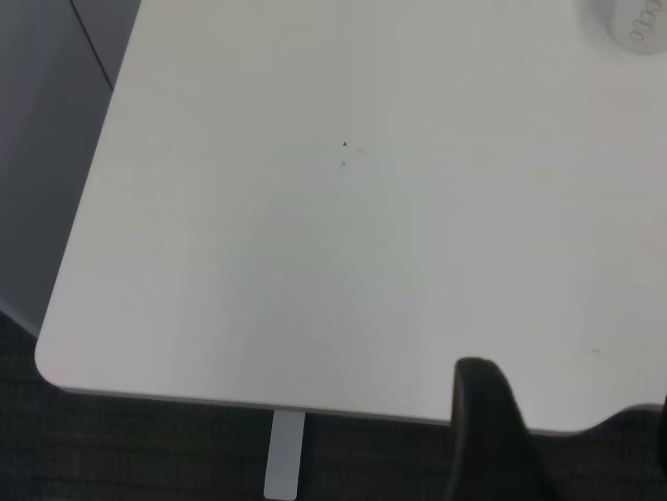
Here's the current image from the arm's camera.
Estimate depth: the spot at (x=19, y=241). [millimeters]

It's 986 millimeters away.

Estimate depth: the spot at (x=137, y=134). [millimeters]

It's 577 millimeters away.

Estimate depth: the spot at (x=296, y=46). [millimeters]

It's 615 millimeters away.

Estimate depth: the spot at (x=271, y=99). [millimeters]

It's 590 millimeters away.

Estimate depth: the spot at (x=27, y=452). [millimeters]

It's 1304 millimeters away.

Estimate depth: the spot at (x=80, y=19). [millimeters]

It's 1021 millimeters away.

